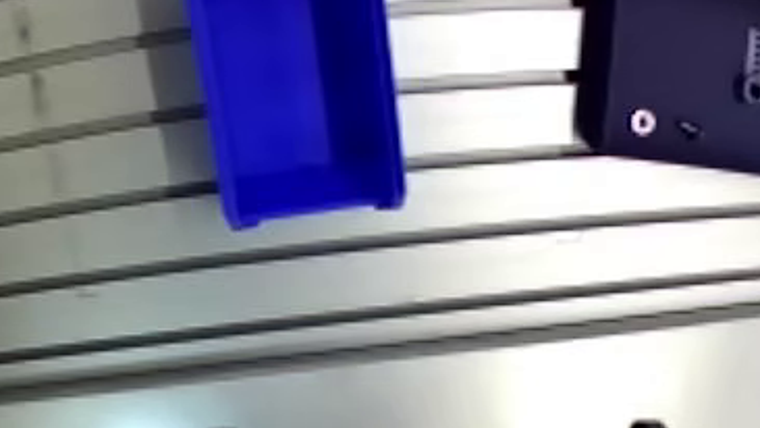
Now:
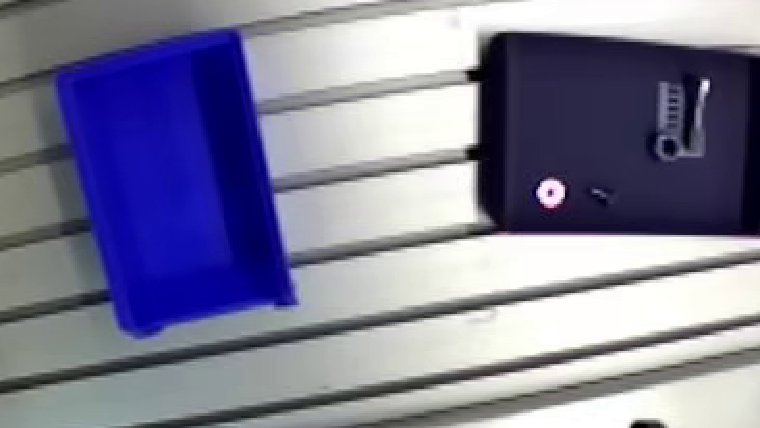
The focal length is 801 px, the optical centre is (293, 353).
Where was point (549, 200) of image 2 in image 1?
[641, 129]
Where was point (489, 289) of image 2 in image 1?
[577, 211]
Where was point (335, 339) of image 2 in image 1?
[427, 249]
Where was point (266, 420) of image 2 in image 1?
[348, 328]
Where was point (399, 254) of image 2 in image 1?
[496, 168]
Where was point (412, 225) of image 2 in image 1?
[510, 141]
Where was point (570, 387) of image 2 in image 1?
[643, 316]
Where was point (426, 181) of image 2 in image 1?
[527, 99]
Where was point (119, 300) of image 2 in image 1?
[225, 189]
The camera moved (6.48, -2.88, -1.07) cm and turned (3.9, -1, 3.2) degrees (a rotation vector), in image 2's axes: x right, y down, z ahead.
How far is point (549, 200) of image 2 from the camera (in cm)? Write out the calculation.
Same point in image 1: (641, 129)
Lens distortion: too large to triangulate
Depth ~ 49.3 cm
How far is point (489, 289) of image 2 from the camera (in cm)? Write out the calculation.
Same point in image 1: (577, 211)
Lens distortion: too large to triangulate
Depth ~ 52.0 cm
